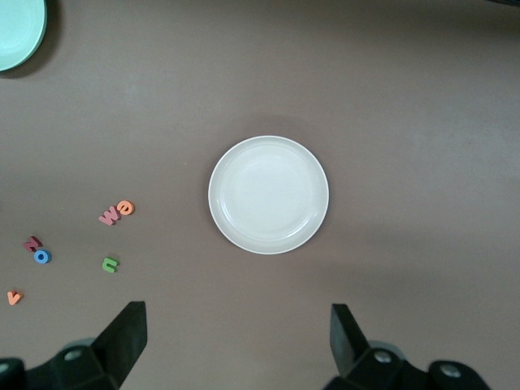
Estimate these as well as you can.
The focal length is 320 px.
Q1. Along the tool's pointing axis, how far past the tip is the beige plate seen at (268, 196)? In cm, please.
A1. 38.0

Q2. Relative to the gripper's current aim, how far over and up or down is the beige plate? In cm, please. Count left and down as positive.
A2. -2.5, -1.6

